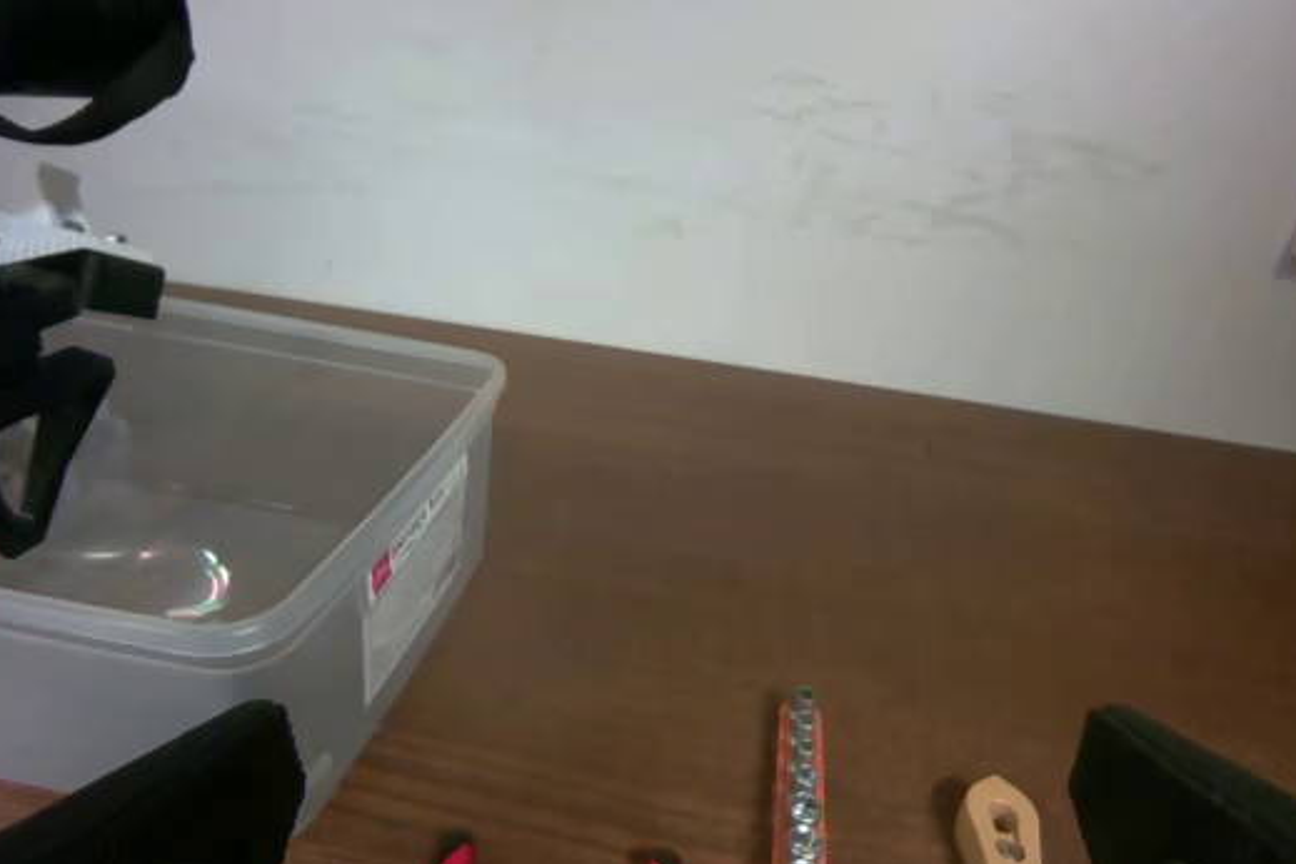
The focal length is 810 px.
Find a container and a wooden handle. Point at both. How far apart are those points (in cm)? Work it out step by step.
Container: pixel (250, 565), depth ≈ 36.7 cm
Wooden handle: pixel (1000, 822), depth ≈ 28.2 cm
Offset in the image plane ≈ 31.8 cm
Depth offset = 36.7 - 28.2 = 8.5 cm
Total distance = √(offset in the image plane² + depth offset²) = √(31.8² + 8.5²) = 32.9 cm
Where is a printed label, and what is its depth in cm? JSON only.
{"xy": [410, 573], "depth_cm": 27.9}
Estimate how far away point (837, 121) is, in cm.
53.9
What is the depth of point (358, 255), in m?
0.629
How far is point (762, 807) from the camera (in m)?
0.288
